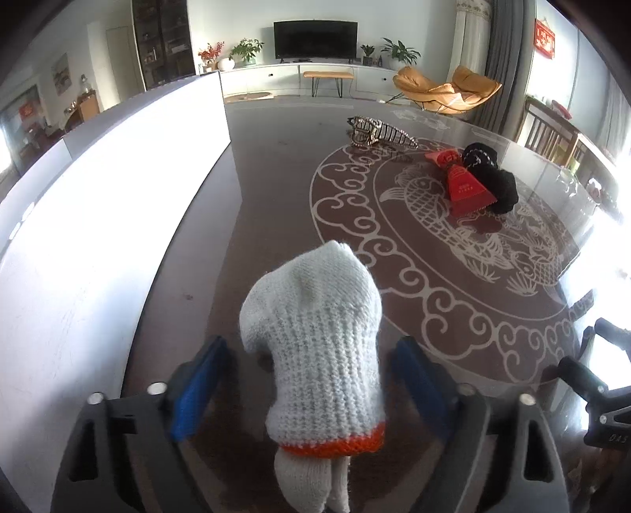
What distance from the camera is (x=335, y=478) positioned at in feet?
0.205

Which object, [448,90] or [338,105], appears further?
[448,90]

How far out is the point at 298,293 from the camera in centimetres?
8.9

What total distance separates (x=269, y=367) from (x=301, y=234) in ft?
0.297

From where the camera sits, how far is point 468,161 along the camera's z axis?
0.670 feet

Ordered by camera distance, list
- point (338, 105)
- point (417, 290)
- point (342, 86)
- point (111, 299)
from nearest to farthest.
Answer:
point (111, 299)
point (417, 290)
point (338, 105)
point (342, 86)

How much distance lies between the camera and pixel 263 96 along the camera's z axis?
6.540 ft

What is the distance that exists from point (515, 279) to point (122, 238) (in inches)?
10.69

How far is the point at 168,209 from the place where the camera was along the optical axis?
154 mm

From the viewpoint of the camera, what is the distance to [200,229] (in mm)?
171

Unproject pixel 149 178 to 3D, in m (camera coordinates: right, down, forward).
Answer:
(-0.105, -0.061, 0.125)

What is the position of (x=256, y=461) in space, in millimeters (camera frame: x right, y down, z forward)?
(-25, 87, 85)

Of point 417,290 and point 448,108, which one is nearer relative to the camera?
point 417,290

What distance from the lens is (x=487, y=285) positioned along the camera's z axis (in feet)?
0.455

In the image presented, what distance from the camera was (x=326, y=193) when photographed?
19.2 cm

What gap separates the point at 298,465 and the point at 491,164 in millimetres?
289

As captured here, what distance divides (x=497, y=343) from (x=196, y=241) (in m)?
0.215
